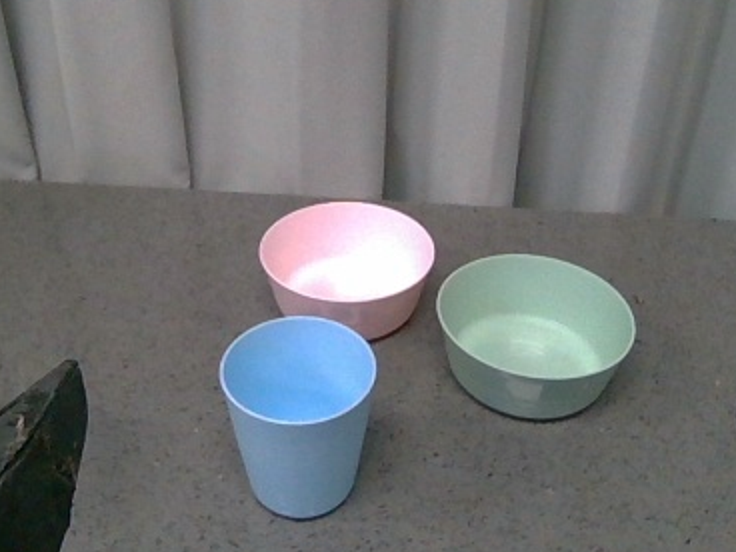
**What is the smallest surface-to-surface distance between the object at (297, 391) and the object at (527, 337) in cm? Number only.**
7

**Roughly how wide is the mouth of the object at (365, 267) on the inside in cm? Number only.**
11

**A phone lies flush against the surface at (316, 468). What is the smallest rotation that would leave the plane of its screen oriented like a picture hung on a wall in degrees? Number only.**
7

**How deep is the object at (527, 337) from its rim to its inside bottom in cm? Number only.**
4

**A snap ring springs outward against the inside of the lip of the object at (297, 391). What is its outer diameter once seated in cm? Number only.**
7

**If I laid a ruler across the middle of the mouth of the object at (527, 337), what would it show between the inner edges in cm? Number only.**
11

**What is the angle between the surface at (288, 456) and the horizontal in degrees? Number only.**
83

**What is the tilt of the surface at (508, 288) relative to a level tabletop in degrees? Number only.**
71

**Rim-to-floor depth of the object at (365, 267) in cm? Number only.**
4

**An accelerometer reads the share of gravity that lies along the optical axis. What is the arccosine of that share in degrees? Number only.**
54

